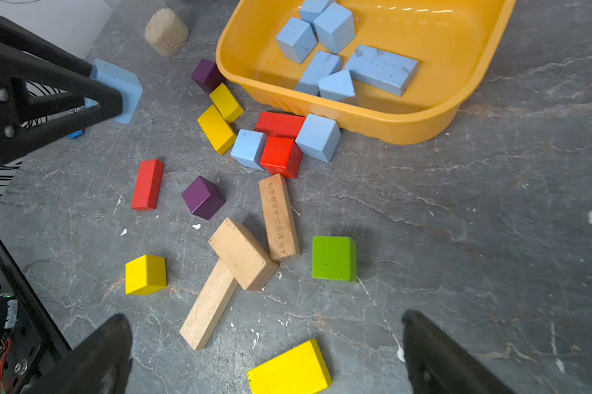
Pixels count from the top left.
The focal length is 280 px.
Q1. Could you tell me the width of the green cube at pixel [334, 253] (m)? Round it.
A1. 0.03

Q2. Could you estimate how far the yellow block at pixel [294, 375] is from the camera (m)? Round it.
A2. 0.21

